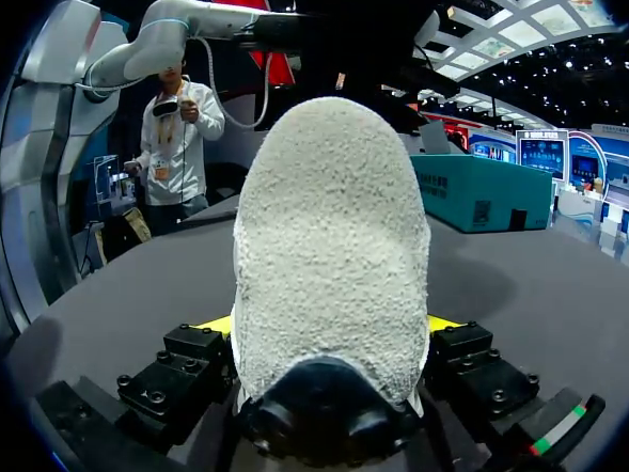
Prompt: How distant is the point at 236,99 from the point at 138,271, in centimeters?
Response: around 269.8 cm

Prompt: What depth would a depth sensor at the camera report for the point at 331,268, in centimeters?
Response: around 6.0 cm

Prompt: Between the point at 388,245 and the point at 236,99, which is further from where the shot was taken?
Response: the point at 236,99

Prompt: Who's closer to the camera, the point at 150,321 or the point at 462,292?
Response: the point at 150,321

